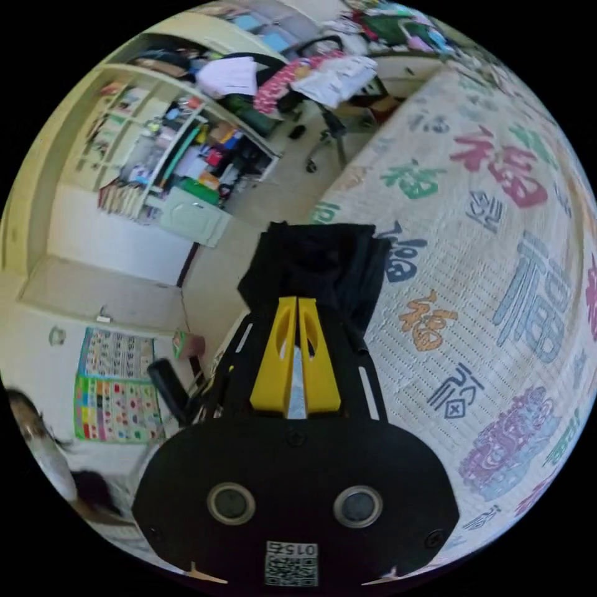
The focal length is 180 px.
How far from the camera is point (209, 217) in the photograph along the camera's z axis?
52.87 inches

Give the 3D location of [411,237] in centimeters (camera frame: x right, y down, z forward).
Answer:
(15.5, -8.9, 19.6)

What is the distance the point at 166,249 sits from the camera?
5.527 feet

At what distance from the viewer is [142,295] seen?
157.5 cm

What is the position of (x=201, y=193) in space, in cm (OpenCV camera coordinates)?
(-82.9, -96.4, 122.7)

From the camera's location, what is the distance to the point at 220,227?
147.3 centimetres

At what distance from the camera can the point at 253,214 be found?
1.269 meters

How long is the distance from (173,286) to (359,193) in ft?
8.339

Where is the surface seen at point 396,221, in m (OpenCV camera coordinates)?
(0.144, -0.118, 0.211)

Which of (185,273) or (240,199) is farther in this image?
(185,273)

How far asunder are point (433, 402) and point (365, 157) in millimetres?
427

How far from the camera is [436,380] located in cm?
15.3

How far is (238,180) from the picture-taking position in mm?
1530

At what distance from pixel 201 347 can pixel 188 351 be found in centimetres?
12.2

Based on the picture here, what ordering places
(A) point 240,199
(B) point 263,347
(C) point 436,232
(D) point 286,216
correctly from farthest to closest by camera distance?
1. (A) point 240,199
2. (D) point 286,216
3. (C) point 436,232
4. (B) point 263,347

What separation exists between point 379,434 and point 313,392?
0.029m

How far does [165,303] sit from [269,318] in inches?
88.98

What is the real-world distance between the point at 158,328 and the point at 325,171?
193.7 cm

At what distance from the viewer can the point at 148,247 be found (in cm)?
151.7

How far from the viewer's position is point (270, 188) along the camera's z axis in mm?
1191

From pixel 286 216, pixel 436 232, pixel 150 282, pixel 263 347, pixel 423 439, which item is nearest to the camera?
pixel 263 347

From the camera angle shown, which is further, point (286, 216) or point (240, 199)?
point (240, 199)

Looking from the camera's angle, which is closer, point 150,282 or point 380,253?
point 380,253
